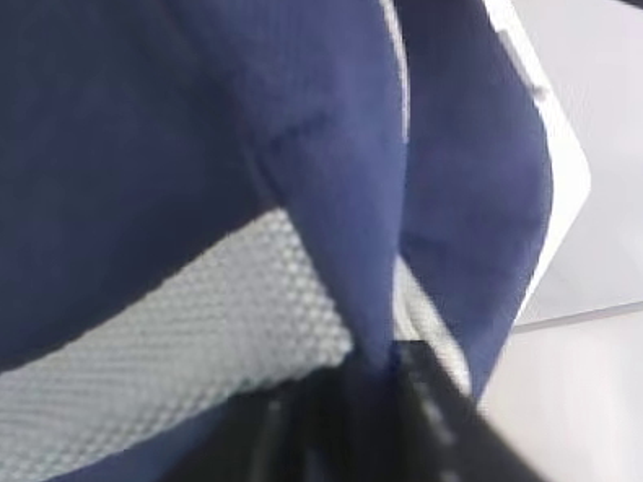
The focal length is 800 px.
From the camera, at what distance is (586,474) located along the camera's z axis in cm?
121.0

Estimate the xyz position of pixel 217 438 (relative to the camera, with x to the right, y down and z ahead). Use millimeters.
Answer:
(-11, 22, 90)

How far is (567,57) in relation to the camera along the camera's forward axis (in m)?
0.815

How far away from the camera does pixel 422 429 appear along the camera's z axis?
9.2 centimetres

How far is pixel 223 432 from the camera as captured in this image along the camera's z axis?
0.299 feet

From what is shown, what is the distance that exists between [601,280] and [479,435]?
0.945 metres

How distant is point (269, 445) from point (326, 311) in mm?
20

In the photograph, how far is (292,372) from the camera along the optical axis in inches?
4.03

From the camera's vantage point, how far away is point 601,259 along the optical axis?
0.956 meters

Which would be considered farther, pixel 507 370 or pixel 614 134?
pixel 507 370

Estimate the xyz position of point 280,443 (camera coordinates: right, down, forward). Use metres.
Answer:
(-0.004, 0.022, 0.091)

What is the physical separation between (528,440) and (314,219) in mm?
1207

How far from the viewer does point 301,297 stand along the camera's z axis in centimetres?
10.2

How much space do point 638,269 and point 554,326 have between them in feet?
0.511

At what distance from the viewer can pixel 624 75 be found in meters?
0.808

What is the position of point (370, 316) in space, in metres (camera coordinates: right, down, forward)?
(0.006, 0.010, 0.103)

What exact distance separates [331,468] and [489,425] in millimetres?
23

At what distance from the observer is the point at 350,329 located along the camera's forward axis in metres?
0.102
